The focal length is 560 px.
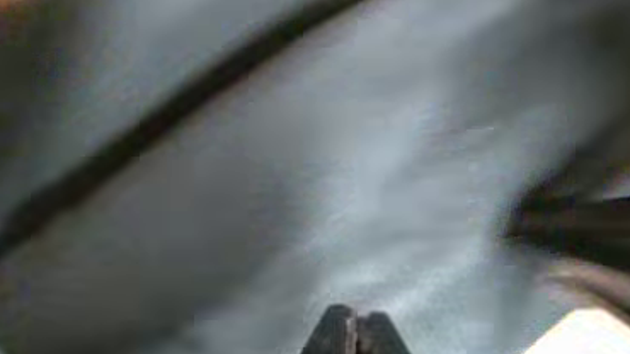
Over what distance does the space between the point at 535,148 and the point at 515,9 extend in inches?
1.69

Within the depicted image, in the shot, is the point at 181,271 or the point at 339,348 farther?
the point at 181,271

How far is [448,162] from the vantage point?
0.473ft

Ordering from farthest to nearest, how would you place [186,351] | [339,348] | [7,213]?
1. [186,351]
2. [7,213]
3. [339,348]

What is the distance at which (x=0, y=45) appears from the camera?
0.309 feet

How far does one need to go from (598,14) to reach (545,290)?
9.5 cm

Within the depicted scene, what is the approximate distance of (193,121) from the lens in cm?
11.1

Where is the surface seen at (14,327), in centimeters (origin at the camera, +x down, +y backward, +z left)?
(2.8, -11.0, 5.6)

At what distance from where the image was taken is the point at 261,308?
13.3cm

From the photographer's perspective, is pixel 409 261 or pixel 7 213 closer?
pixel 7 213

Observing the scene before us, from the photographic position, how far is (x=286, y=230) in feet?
0.422

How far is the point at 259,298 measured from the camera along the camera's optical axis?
0.132 metres

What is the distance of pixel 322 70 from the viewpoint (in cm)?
12.0

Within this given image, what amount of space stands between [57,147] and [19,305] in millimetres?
31

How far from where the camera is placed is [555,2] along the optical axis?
0.144m

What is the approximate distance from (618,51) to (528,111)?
4.1cm

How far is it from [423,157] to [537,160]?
1.74 inches

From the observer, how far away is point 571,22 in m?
0.149

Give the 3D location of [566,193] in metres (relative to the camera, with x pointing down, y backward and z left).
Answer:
(0.005, -0.174, -0.082)

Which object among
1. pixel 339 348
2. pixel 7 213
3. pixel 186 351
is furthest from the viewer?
pixel 186 351

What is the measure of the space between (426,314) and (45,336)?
0.098 m

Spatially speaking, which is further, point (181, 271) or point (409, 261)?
point (409, 261)

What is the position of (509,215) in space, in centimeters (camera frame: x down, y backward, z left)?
(1.1, -16.3, -5.9)
